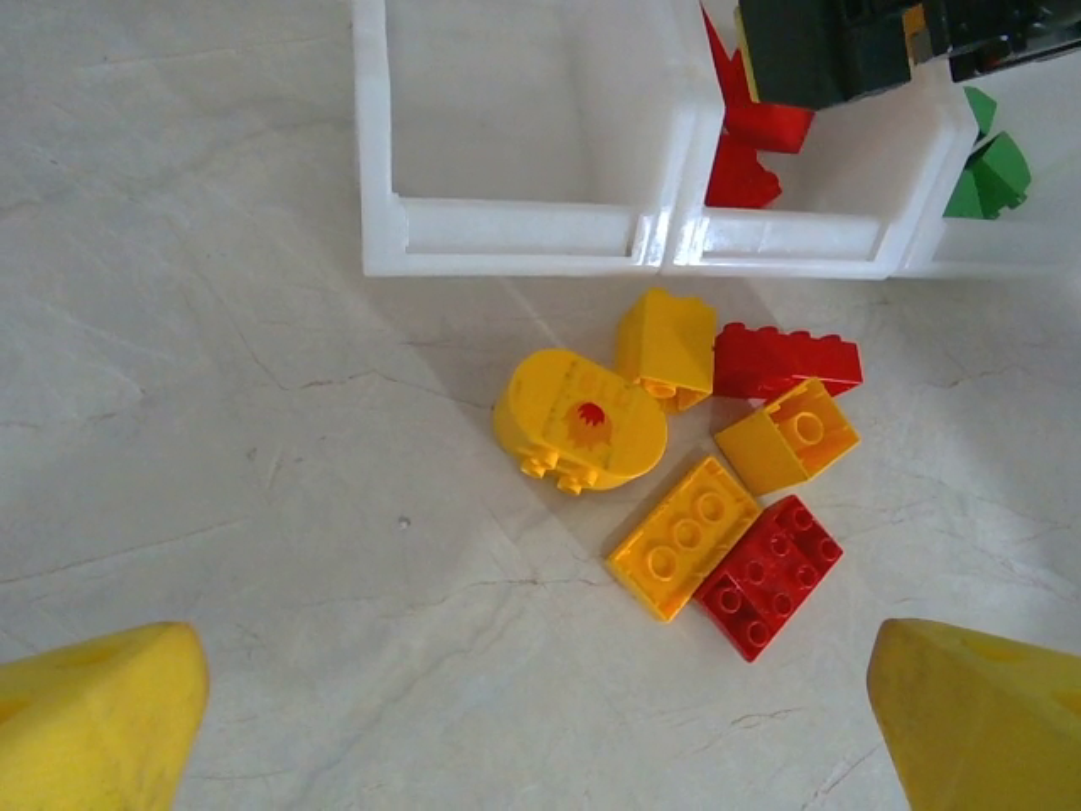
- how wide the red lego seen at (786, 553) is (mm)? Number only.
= 34
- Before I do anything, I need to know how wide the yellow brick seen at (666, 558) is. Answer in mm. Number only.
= 32
